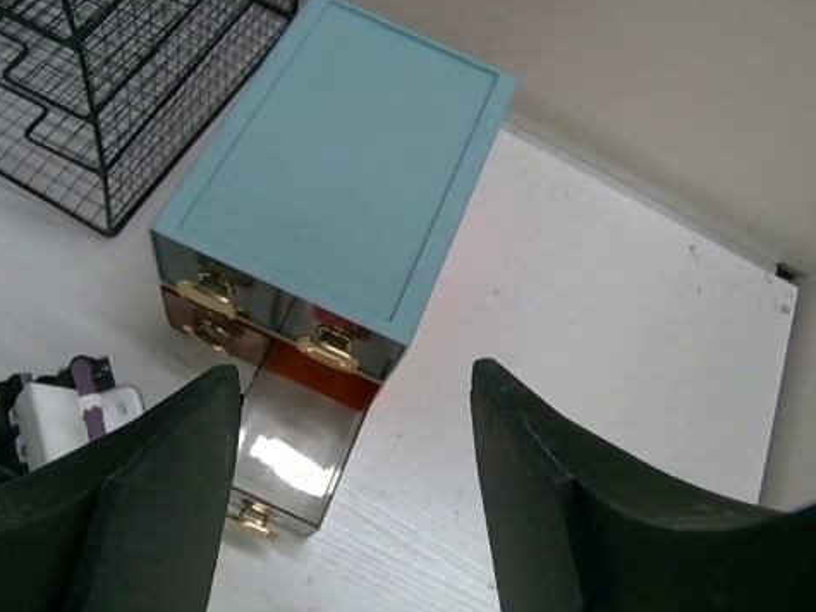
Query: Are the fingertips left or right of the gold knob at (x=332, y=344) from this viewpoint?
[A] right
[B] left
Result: [A]
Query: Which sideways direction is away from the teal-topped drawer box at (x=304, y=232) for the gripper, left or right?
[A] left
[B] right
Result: [B]
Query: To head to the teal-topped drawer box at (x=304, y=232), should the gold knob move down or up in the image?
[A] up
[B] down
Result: [A]
